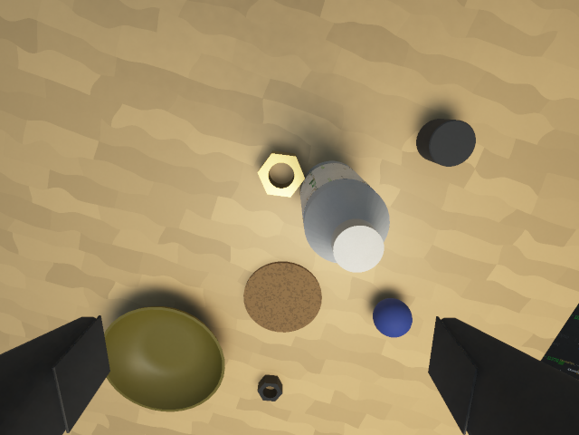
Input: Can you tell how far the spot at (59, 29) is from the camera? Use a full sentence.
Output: From the viewpoint of this photo, the spot at (59, 29) is 30.4 cm away.
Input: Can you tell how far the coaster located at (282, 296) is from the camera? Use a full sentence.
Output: From the viewpoint of this photo, the coaster located at (282, 296) is 37.9 cm away.
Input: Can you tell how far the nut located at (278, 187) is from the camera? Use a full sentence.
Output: From the viewpoint of this photo, the nut located at (278, 187) is 33.0 cm away.
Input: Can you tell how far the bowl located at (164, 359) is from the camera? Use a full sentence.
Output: From the viewpoint of this photo, the bowl located at (164, 359) is 40.5 cm away.
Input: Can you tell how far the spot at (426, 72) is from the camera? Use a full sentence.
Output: From the viewpoint of this photo, the spot at (426, 72) is 31.5 cm away.
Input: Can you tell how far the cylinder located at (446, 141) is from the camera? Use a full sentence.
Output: From the viewpoint of this photo, the cylinder located at (446, 141) is 30.0 cm away.
